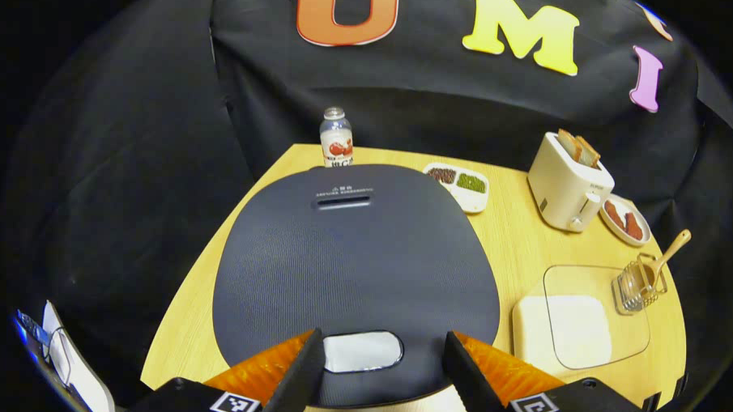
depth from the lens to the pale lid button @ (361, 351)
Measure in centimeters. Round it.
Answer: around 12 cm
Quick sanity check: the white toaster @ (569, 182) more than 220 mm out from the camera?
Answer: yes
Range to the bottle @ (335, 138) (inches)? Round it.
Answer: around 18 in
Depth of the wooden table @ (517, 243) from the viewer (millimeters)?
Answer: around 403 mm
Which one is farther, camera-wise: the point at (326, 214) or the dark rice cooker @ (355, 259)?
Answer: the point at (326, 214)
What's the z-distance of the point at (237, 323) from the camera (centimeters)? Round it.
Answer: around 14 cm
